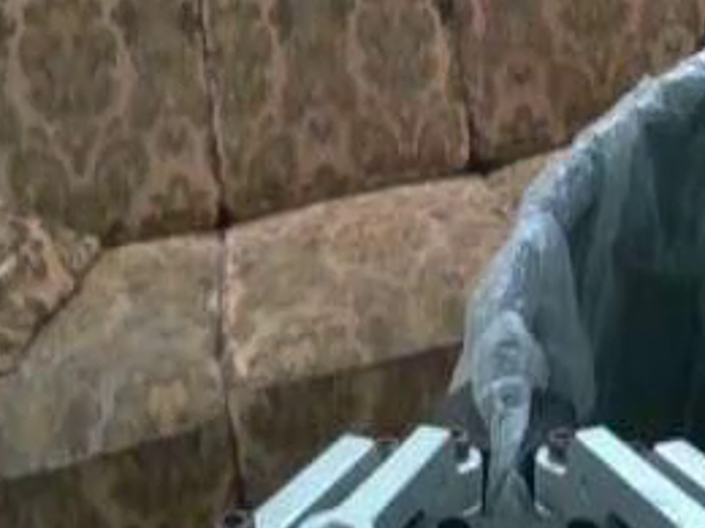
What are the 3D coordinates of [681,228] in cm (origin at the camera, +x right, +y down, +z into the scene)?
(9.8, -0.8, 25.3)

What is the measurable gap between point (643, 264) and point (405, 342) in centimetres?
109.4

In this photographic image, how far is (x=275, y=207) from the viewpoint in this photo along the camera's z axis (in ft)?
6.164

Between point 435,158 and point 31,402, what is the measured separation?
89.5 centimetres

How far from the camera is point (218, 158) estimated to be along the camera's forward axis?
186.9 centimetres

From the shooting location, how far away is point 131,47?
1.828 m

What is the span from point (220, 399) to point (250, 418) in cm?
5.1

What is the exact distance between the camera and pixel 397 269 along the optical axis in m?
1.495

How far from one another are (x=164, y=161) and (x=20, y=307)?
41.8cm

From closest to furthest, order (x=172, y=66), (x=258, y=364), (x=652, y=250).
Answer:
(x=652, y=250)
(x=258, y=364)
(x=172, y=66)

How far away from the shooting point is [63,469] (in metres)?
1.308

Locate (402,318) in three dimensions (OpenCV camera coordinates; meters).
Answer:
(0.081, 0.059, 1.375)

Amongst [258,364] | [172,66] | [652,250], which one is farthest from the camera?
[172,66]

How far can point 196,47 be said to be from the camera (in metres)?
1.851

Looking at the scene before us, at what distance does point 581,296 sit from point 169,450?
1148 millimetres

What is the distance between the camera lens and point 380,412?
1344 mm

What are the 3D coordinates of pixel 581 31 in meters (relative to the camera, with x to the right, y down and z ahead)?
(0.511, -0.389, 1.896)

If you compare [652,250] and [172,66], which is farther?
[172,66]

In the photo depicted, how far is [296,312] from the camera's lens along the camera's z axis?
4.697 ft

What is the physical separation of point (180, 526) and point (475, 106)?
93.3 cm

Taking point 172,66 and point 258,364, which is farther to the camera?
point 172,66

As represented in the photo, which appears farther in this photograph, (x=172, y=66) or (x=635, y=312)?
(x=172, y=66)

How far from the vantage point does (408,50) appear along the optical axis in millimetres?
1885
